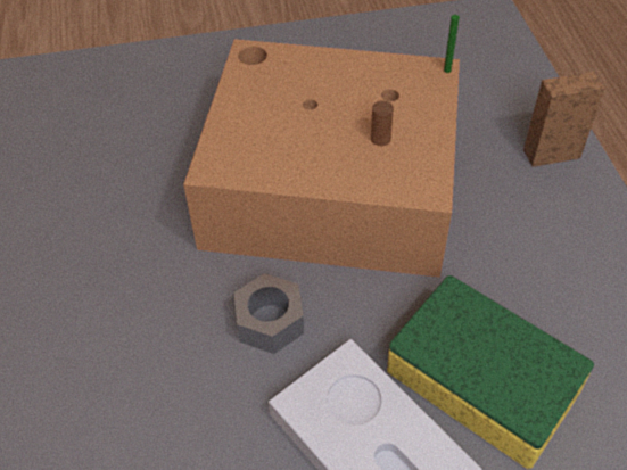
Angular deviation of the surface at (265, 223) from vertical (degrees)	0
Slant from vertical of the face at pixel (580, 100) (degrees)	0
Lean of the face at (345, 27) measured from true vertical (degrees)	90
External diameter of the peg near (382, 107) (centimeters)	1.3
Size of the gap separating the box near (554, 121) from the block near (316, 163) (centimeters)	5.4
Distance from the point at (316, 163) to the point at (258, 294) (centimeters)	8.6
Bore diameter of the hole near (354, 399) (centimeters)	3.0
